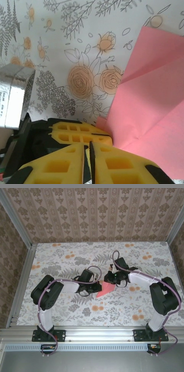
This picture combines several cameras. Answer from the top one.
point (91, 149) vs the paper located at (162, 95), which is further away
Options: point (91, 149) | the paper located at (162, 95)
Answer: the paper located at (162, 95)
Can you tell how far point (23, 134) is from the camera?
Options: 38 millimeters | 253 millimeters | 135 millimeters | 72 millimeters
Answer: 135 millimeters
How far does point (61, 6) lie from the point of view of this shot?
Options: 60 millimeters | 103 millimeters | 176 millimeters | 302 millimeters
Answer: 176 millimeters
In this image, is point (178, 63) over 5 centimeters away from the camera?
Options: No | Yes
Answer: Yes
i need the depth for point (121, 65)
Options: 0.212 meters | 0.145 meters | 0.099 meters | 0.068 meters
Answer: 0.145 meters
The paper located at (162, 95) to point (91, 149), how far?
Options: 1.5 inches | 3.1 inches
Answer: 3.1 inches
